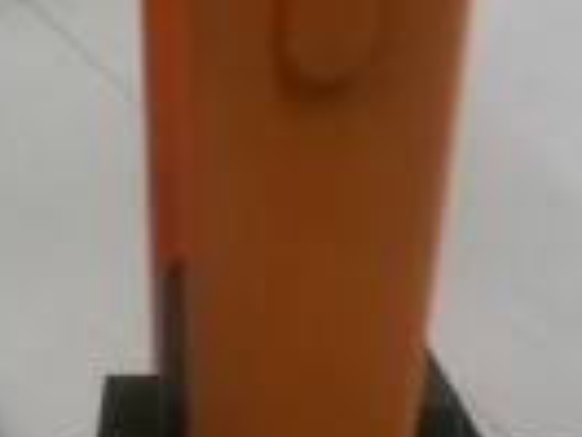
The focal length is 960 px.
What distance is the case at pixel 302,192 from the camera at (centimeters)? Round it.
Close to 6 cm.
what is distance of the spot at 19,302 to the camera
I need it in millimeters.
Around 236 mm.
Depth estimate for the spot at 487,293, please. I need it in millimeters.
It's roughly 242 mm from the lens.
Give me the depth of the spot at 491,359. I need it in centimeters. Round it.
It's roughly 23 cm from the lens.
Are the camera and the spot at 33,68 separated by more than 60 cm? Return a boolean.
false
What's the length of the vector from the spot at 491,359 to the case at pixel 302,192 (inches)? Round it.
They're about 7 in apart.
